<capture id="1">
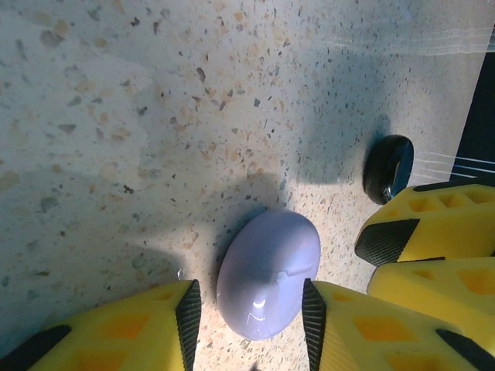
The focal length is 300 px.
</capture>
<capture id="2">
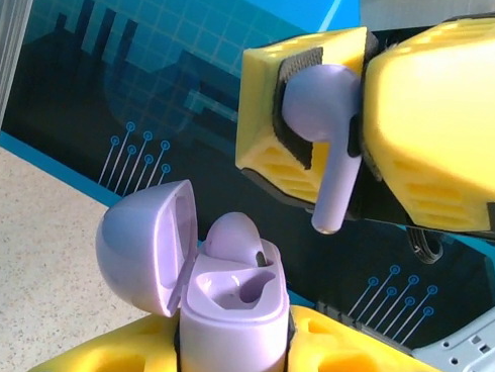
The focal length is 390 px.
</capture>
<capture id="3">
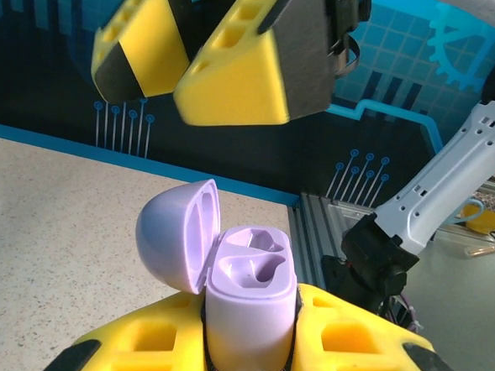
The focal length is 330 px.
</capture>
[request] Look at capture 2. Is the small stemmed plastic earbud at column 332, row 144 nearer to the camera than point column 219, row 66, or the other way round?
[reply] The small stemmed plastic earbud at column 332, row 144
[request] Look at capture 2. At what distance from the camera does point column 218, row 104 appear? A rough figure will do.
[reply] 26 in
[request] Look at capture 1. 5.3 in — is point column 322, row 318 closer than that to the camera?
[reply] Yes
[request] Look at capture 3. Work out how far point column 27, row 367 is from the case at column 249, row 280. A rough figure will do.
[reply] 15 in
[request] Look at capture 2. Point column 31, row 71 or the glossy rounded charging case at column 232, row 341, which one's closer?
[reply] The glossy rounded charging case at column 232, row 341
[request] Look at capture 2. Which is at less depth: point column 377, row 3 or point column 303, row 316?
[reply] Point column 303, row 316
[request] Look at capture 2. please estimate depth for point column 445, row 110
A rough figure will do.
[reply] 3 in
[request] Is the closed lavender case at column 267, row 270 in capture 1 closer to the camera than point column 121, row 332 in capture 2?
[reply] No
